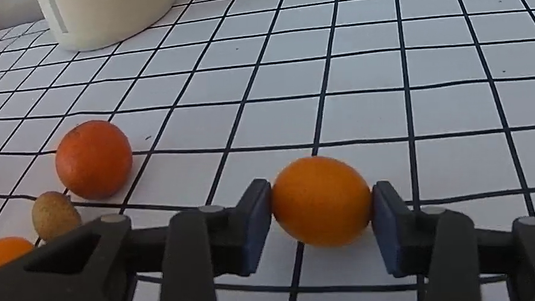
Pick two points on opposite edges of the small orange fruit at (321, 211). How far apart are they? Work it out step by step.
Real size ≈ 2.8 cm
Endpoints: (321, 156), (321, 246)
Apparent size = 246 - 156 = 90 px
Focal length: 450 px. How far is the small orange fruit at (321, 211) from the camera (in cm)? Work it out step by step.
Depth = focal length × real size / apparent size = 450 × 2.8 / 90 = 14.0 cm
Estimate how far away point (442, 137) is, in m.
0.210
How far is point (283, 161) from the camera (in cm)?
21.7
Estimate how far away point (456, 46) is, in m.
0.270
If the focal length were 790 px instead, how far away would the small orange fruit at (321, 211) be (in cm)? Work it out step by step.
Depth = focal length × real size / apparent size = 790 × 2.8 / 90 = 24.6 cm
